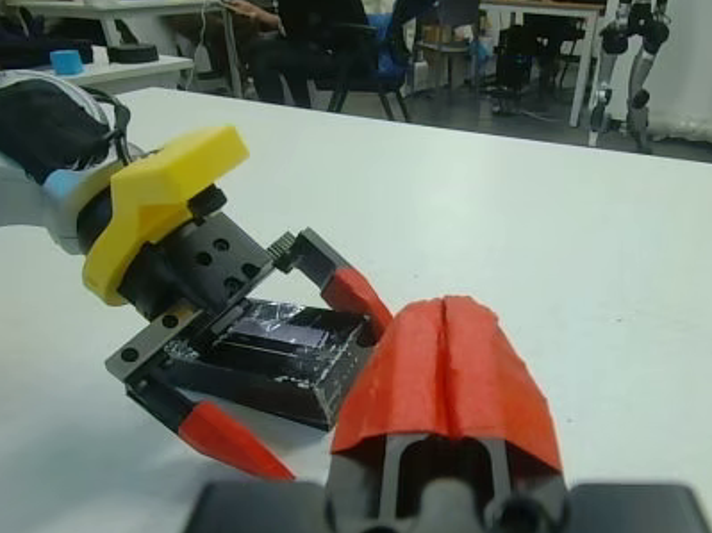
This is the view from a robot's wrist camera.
* **the point at (x=452, y=61) z distance from camera:** 375.8 centimetres
* **dist the point at (x=291, y=419) to the point at (x=534, y=200):** 35.1 centimetres
* **range the point at (x=391, y=52) to the point at (x=673, y=316):** 263.2 centimetres
* **the point at (x=309, y=416) vs the point at (x=673, y=316) farther:** The point at (x=673, y=316)
* **depth reading for the point at (x=391, y=52):** 275.0 centimetres
* **farther item, the point at (x=450, y=65) vs the point at (x=291, y=419):** The point at (x=450, y=65)
